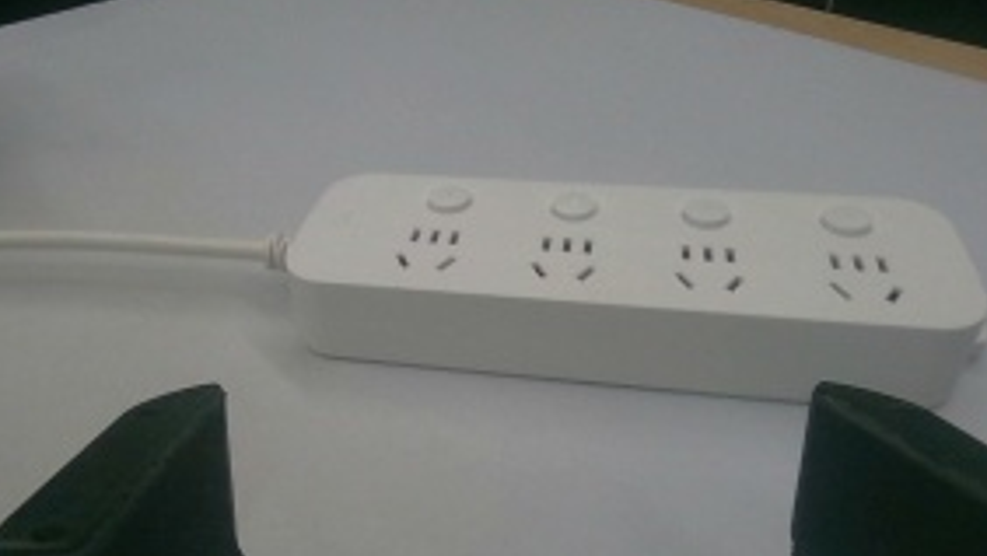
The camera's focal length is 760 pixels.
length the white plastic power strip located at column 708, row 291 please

19.0 cm

